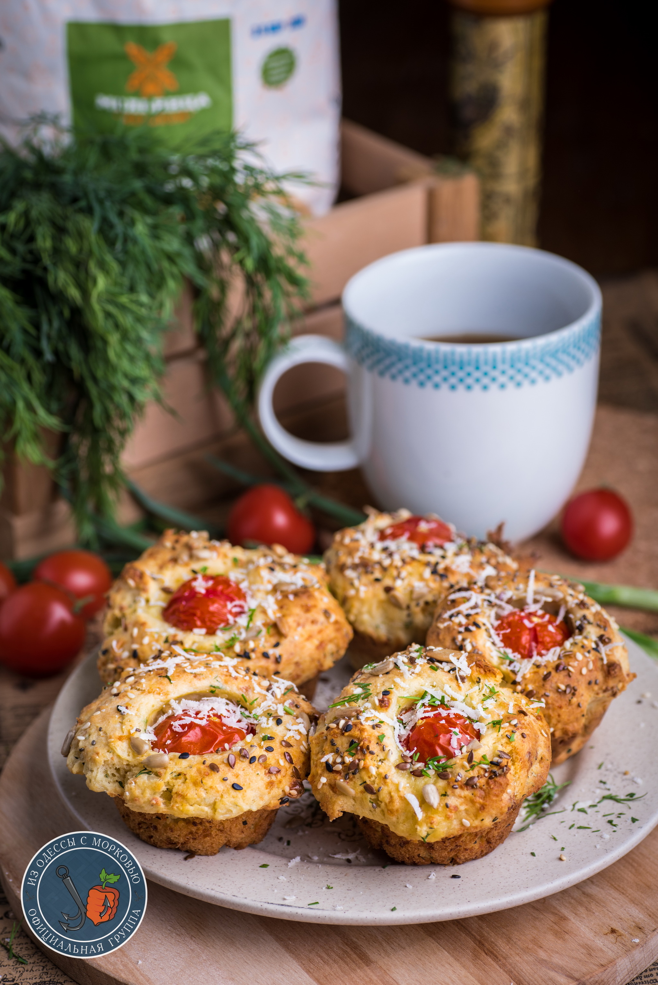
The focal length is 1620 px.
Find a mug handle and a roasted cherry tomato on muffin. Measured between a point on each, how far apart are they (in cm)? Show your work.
Mug handle: at (284, 437), depth ≈ 61.2 cm
Roasted cherry tomato on muffin: at (195, 735), depth ≈ 45.8 cm
Difference in the image plane ≈ 9.2 cm
Depth difference = 61.2 - 45.8 = 15.4 cm
Straight-line distance = √(difference in the image plane² + depth difference²) = √(9.2² + 15.4²) = 17.9 cm
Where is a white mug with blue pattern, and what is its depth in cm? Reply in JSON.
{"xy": [462, 390], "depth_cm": 56.5}
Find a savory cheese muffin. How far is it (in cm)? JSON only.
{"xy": [223, 609], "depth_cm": 50.5}
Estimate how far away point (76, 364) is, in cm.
56.8
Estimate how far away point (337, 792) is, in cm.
45.0
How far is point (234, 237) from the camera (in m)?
0.61
